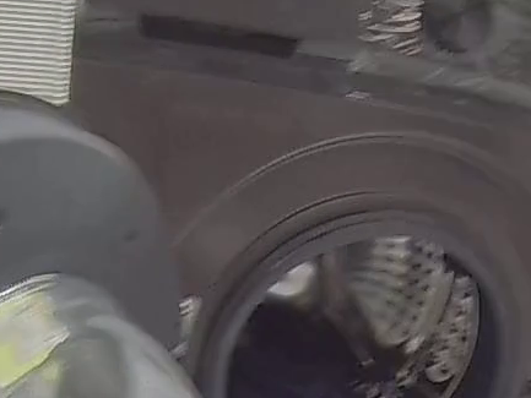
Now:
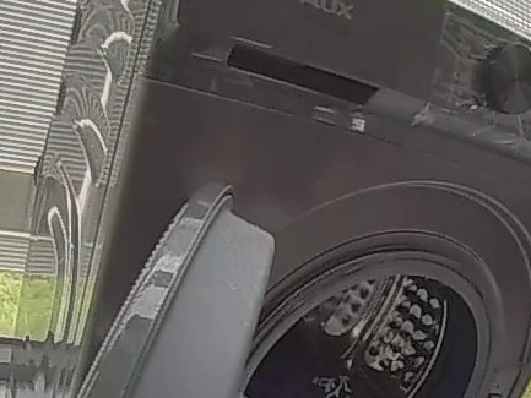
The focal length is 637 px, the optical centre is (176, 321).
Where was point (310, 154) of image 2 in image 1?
[246, 115]
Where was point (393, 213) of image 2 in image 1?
[355, 171]
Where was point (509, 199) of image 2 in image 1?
[494, 147]
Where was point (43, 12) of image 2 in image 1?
hidden
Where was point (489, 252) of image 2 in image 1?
[487, 210]
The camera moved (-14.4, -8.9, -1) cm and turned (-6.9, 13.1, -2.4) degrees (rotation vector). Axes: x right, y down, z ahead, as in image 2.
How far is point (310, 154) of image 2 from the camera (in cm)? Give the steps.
Same point in image 1: (246, 115)
Lens distortion: too large to triangulate
Estimated depth ≈ 45.8 cm
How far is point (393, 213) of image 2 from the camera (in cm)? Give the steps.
Same point in image 1: (355, 171)
Lens distortion: too large to triangulate
Estimated depth ≈ 51.2 cm
